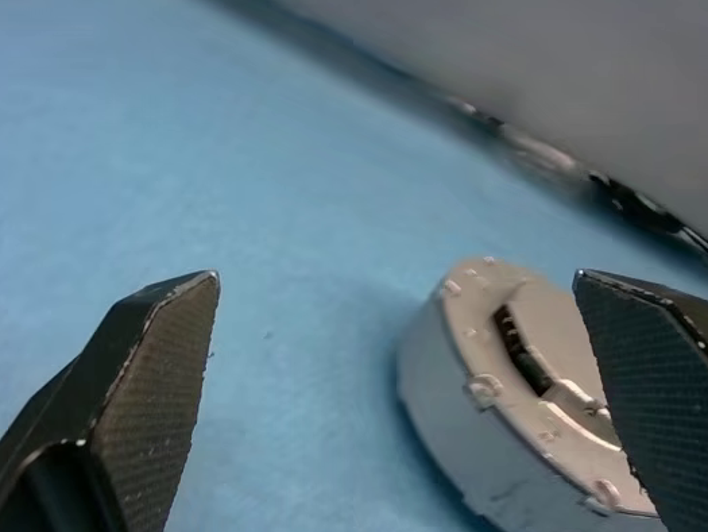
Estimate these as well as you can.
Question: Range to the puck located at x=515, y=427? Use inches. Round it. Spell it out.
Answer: six inches

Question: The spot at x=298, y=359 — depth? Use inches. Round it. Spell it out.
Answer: eight inches

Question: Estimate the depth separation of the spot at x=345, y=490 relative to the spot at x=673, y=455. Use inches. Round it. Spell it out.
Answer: four inches

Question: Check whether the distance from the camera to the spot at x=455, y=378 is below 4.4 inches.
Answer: no

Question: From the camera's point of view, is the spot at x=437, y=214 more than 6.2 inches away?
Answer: yes

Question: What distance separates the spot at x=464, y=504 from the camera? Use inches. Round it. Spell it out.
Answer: eight inches

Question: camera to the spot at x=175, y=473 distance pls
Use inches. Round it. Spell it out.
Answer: three inches

